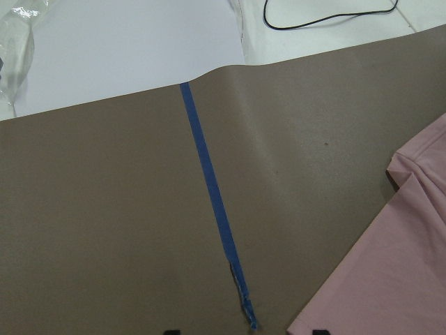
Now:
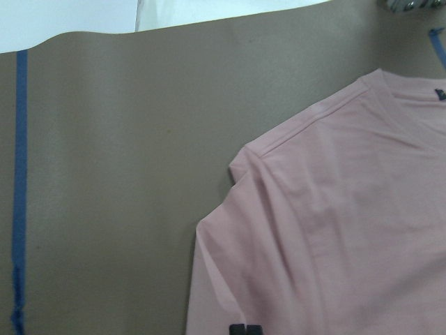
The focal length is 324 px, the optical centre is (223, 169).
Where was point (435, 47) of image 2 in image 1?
out of view
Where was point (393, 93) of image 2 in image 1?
out of view
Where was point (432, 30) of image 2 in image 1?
out of view
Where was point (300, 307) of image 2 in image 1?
out of view
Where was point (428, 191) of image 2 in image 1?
out of view
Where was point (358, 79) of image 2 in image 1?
out of view
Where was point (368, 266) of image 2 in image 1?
out of view
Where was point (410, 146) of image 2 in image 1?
out of view
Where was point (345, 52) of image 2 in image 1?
out of view
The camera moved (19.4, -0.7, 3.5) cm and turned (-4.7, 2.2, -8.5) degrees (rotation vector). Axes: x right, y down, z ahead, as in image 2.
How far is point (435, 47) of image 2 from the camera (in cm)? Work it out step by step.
Match in image 1: out of view, so can't triangulate
Depth ≈ 36.1 cm
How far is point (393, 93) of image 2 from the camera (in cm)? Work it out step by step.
Match in image 1: out of view, so can't triangulate
Depth ≈ 33.3 cm
